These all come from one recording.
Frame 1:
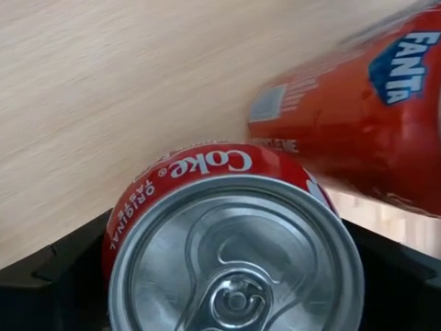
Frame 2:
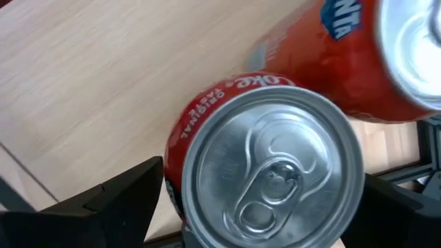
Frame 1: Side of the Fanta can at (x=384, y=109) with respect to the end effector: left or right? right
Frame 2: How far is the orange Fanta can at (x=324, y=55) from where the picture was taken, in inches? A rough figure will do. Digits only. 3
